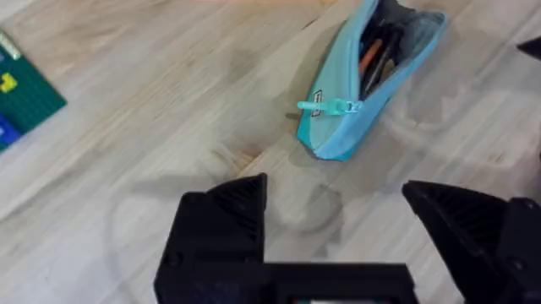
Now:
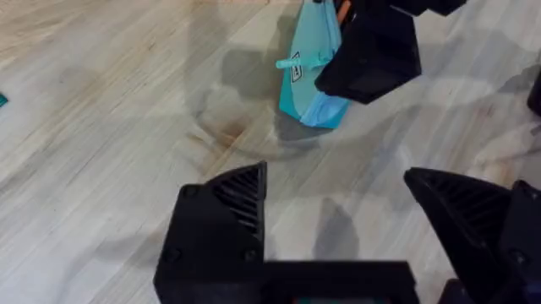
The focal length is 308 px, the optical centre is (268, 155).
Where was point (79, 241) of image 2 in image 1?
[115, 233]
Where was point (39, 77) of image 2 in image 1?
[93, 84]
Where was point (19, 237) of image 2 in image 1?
[71, 223]
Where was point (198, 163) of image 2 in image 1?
[218, 179]
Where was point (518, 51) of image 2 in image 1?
out of view
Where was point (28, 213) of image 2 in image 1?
[78, 204]
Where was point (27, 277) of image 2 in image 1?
[75, 255]
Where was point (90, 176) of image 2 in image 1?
[128, 178]
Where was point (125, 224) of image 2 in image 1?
[153, 223]
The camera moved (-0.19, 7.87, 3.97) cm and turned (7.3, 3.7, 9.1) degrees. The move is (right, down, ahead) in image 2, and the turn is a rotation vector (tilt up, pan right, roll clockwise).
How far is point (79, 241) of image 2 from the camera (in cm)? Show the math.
Same point in image 1: (115, 233)
Lens distortion: small
With the camera's turn undone = (115, 233) rotated by (-7.3, -3.7, -9.1) degrees = (100, 307)
Disparity in y = 307 - 241 = 66 px
Pixels from centre = 307 - 155 = 152 px
Depth = (focal length * move down - pixels from centre * move ahead) / disparity = (308 * 7.87 - 152 * 3.97) / 66 = (2423.96 - 603.44) / 66 = 1820.52 / 66 = 27.6 cm
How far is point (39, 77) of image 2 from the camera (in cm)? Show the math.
Same point in image 1: (93, 84)
Lens distortion: small
With the camera's turn undone = (93, 84) rotated by (-7.3, -3.7, -9.1) degrees = (62, 153)
Disparity in y = 153 - 77 = 76 px
Pixels from centre = 153 - 155 = -2 px
Depth = (focal length * move down - pixels from centre * move ahead) / disparity = (308 * 7.87 - (-2) * 3.97) / 76 = (2423.96 - (-7.94)) / 76 = 2431.9 / 76 = 32.0 cm
